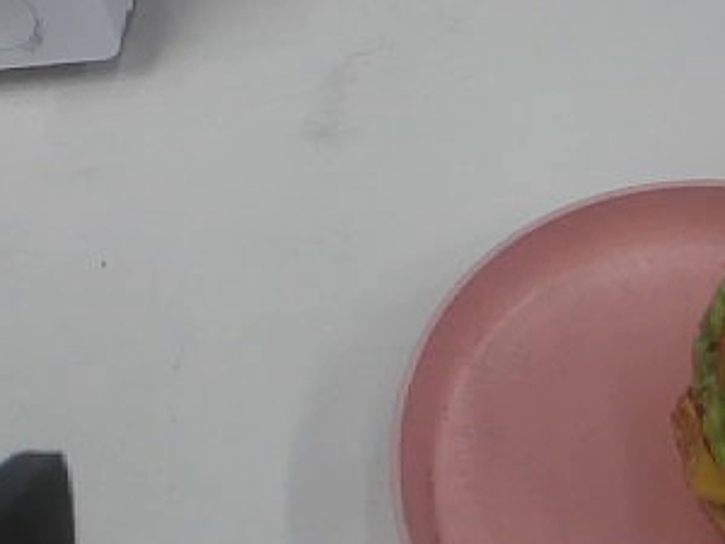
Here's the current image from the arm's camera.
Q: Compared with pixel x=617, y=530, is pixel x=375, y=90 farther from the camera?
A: Yes
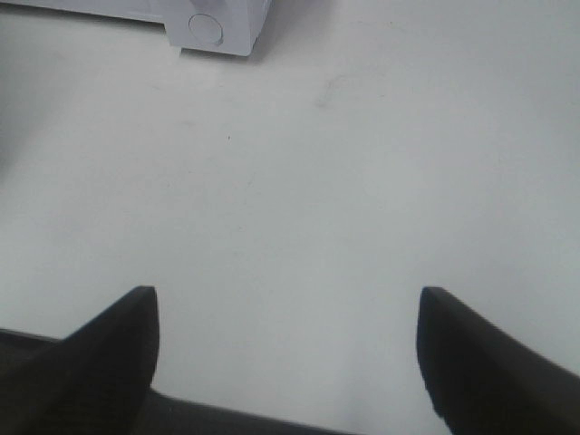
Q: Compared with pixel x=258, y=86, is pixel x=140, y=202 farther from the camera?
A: No
